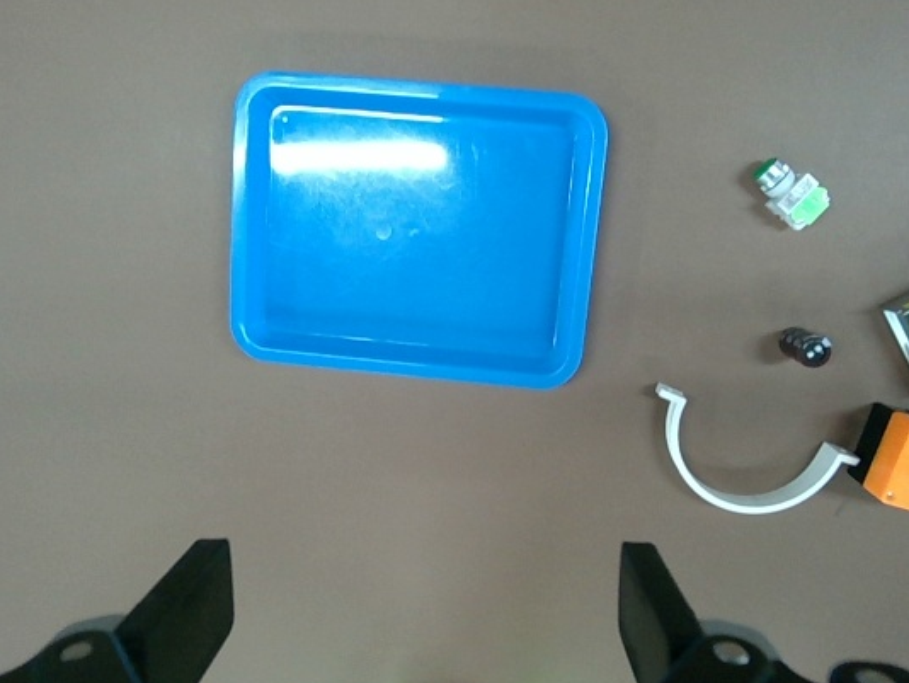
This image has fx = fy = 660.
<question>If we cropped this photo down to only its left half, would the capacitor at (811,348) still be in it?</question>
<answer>no</answer>
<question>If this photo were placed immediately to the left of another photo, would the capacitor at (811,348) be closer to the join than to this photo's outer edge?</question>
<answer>yes</answer>
